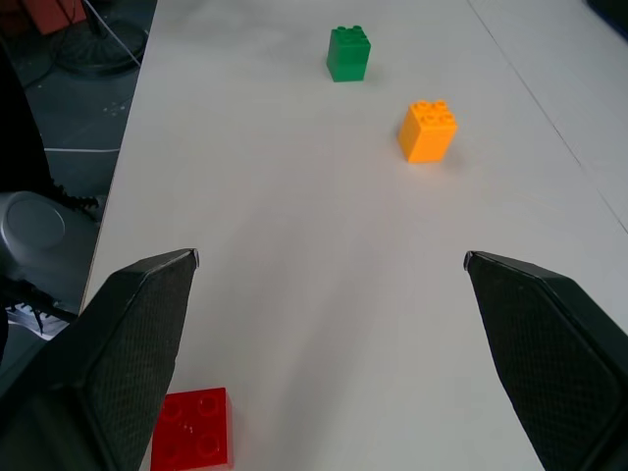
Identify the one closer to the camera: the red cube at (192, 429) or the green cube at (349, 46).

Should be the red cube.

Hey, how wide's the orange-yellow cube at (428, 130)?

My estimate is 5 centimetres.

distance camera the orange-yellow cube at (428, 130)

It's 29 centimetres away.

